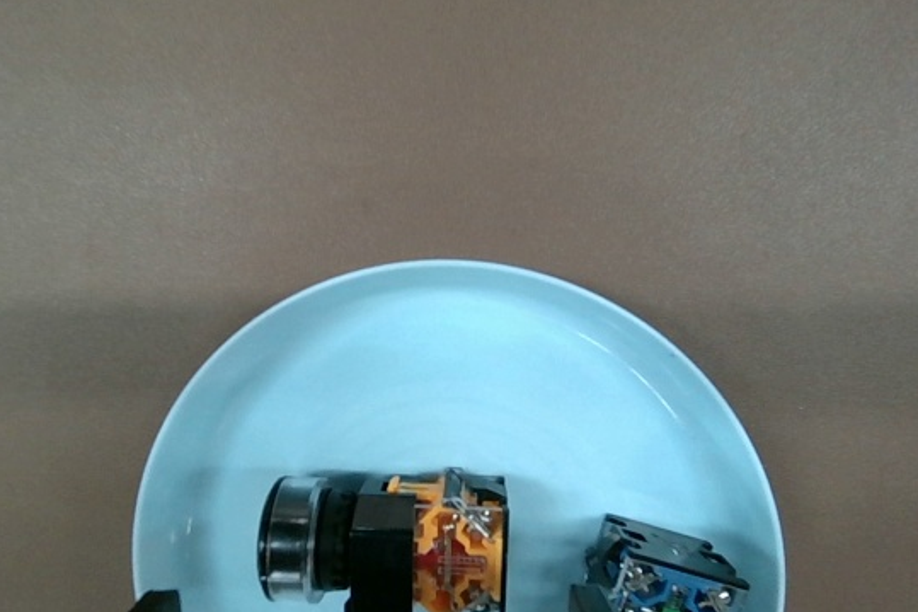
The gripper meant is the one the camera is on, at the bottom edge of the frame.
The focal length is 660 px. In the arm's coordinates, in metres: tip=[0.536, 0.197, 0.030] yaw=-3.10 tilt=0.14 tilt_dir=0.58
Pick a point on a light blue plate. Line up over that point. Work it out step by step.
Light blue plate: pixel (380, 302)
Going straight down, the gripper lands at: (387, 578)
Gap right in the picture ≈ -0.004 m
Gap up in the picture ≈ 0.071 m
Picture right, in the arm's axes = (cos(yaw), sin(yaw)) = (cos(-3.10), sin(-3.10)) = (-0.999, -0.042)
Picture up, in the arm's axes = (-sin(yaw), cos(yaw)) = (0.042, -0.999)
Move = gap right × picture right + gap up × picture up = -0.004 × (-0.999, -0.042) + 0.071 × (0.042, -0.999) = (0.007, -0.071) m
Target = tip + move = (0.536, 0.197) + (0.007, -0.071) = (0.543, 0.126) m
Distance to move = √(0.007² + (-0.071)²) = 0.071 m
Already lined up (within 0.02 m)? 0.071 ≥ 0.02, so no
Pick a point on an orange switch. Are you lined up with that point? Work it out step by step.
Orange switch: pixel (390, 548)
Going straight down, the gripper lands at: (387, 578)
Gap right in the picture ≈ 0.001 m
Gap up in the picture ≈ 0.008 m
Picture right, in the arm's axes = (cos(yaw), sin(yaw)) = (cos(-3.10), sin(-3.10)) = (-0.999, -0.042)
Picture up, in the arm's axes = (-sin(yaw), cos(yaw)) = (0.042, -0.999)
Move = gap right × picture right + gap up × picture up = 0.001 × (-0.999, -0.042) + 0.008 × (0.042, -0.999) = (-0.001, -0.008) m
Target = tip + move = (0.536, 0.197) + (-0.001, -0.008) = (0.535, 0.189) m
Distance to move = √((-0.001)² + (-0.008)²) = 0.008 m
Lined up (within 0.02 m)? 0.008 < 0.02, so yes
